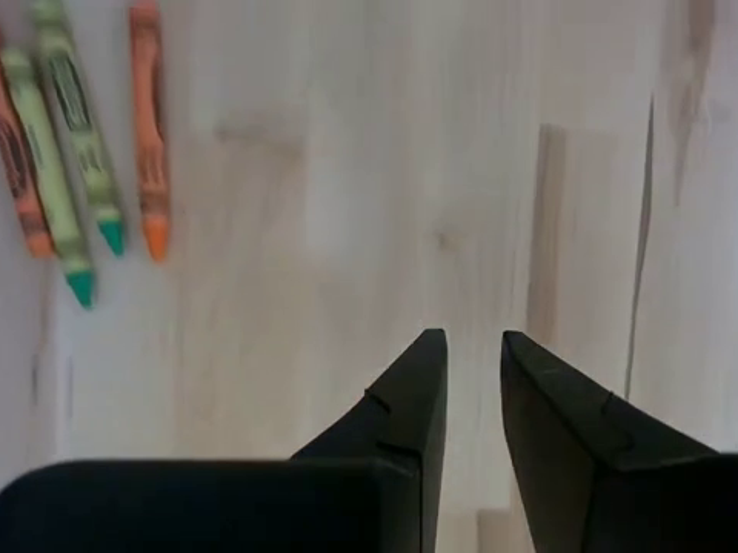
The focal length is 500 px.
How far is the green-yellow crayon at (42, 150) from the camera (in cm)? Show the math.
Actual span ≈ 9.2 cm
Edges: (13, 48), (88, 307)
Span in pixels = sqrt((88 - 13)^2 + (307 - 48)^2) = 270 px
Distance from the camera = focal length * actual span / span in pixels = 500 * 9.2 / 270 = 17.0 cm
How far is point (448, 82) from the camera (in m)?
0.188
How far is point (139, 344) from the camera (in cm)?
18.7
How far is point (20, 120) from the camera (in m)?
0.172
